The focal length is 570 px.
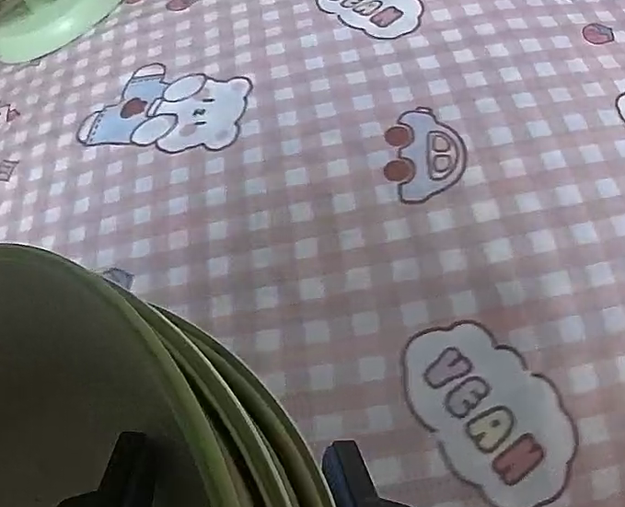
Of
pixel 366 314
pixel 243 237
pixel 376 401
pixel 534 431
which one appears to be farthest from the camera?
pixel 243 237

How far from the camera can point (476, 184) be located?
0.296 metres

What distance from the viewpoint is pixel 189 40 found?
42.1 cm

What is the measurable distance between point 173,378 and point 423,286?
210 mm

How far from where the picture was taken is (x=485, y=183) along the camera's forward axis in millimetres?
295

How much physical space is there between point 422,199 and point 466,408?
0.113m

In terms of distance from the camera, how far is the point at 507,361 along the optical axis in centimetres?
24.5

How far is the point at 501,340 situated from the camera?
0.250 m

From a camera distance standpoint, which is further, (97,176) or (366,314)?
(97,176)

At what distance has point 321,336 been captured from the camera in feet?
0.891

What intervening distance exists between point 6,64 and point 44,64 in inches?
2.56

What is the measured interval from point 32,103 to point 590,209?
1.409ft

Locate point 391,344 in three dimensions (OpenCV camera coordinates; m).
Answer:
(0.037, 0.042, 0.261)

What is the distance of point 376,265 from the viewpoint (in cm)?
28.5

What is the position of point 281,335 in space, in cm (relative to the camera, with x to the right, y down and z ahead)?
(-1.5, 4.0, 27.6)

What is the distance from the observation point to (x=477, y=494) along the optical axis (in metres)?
0.219

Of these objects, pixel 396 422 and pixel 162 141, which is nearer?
pixel 396 422

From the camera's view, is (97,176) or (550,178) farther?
(97,176)

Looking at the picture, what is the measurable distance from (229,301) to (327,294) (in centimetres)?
5.1

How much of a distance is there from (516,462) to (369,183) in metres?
0.164

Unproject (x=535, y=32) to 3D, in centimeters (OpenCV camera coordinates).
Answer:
(15.4, -15.1, 34.6)

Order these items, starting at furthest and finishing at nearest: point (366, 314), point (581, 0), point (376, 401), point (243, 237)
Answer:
1. point (581, 0)
2. point (243, 237)
3. point (366, 314)
4. point (376, 401)

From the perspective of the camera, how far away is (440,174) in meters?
0.304
